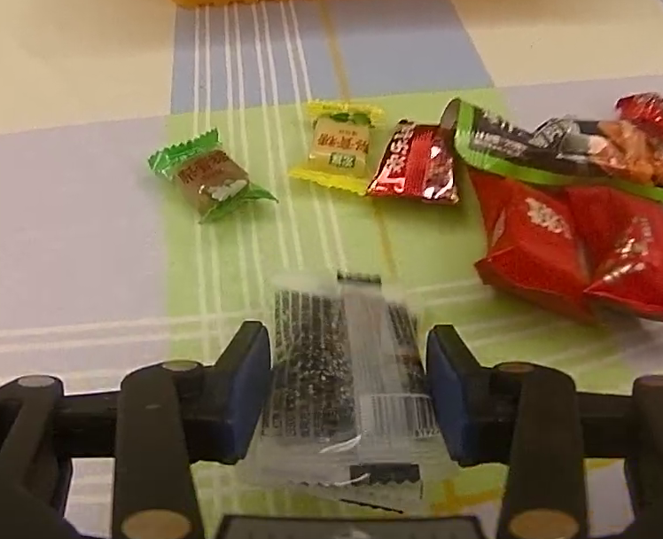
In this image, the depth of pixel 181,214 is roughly 24.1 centimeters.
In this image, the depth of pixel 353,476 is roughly 13.9 centimeters.
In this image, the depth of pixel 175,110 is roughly 27.4 centimeters.
